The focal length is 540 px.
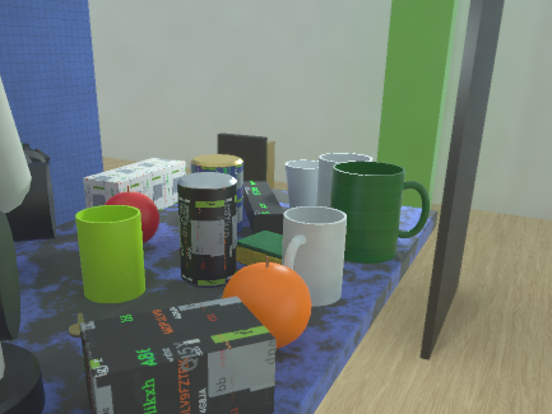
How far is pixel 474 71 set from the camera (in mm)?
1667

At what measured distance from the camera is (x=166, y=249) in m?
0.723

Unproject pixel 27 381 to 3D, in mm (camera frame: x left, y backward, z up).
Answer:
(177, -364, -124)

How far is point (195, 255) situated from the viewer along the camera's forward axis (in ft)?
1.943

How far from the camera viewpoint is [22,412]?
0.351 metres

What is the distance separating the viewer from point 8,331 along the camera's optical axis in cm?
33.2

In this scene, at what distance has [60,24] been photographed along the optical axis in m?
1.093

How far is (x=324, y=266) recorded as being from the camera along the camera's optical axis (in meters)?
0.558

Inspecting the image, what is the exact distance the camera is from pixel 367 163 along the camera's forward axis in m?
0.746

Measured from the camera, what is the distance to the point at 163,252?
0.709m
